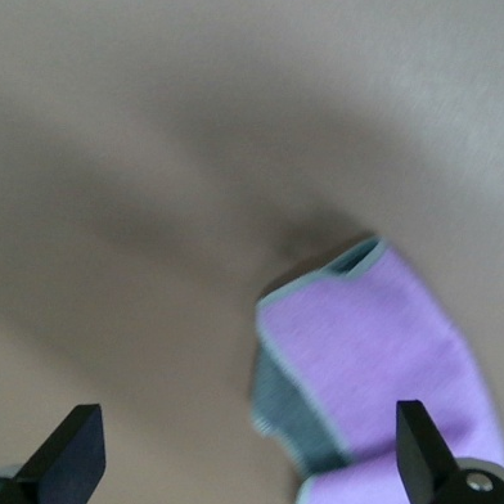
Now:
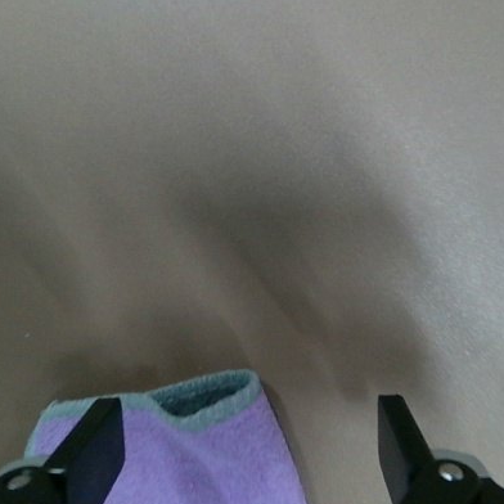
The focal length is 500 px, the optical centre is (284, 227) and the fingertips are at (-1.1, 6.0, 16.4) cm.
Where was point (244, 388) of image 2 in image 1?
[376, 246]
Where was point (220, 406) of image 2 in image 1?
[366, 260]
